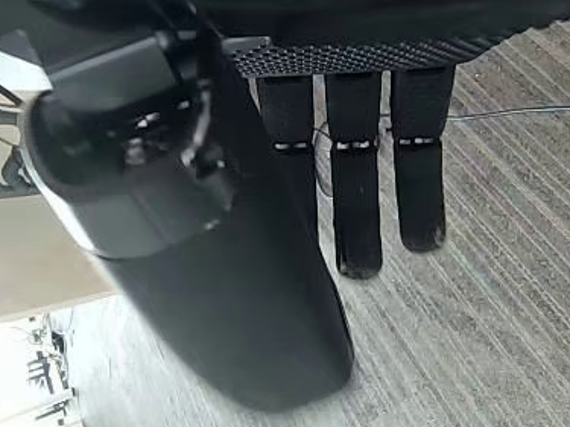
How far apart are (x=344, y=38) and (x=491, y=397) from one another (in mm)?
859

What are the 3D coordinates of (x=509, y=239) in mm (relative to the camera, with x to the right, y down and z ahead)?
(349, 39, 710)

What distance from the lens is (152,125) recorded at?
60 millimetres

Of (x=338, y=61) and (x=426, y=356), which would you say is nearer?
(x=338, y=61)

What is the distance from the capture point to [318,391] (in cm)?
8.7

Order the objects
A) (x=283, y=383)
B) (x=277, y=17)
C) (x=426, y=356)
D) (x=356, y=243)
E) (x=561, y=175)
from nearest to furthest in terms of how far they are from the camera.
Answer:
(x=277, y=17) < (x=283, y=383) < (x=356, y=243) < (x=561, y=175) < (x=426, y=356)

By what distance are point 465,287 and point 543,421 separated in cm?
22.2

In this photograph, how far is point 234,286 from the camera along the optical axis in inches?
2.74

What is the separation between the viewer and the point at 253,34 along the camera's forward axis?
6.1 centimetres

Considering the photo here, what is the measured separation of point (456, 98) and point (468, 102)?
0.072 feet

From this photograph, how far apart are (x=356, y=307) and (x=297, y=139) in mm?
901

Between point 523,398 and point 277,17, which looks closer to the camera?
point 277,17

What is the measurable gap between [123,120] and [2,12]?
1.9 cm

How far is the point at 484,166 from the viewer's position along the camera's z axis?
720mm

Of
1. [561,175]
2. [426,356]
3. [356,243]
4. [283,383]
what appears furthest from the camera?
[426,356]

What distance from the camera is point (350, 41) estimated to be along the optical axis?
0.065 metres

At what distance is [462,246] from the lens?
774 millimetres

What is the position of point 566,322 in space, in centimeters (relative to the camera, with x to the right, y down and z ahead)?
(40.7, 15.7, 66.9)

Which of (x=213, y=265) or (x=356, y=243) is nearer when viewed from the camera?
(x=213, y=265)

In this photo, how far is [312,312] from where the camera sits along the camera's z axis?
79 mm

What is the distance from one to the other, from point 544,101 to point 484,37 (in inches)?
26.52

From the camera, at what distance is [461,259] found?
2.562 feet

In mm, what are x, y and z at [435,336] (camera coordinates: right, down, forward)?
(276, 224, 851)
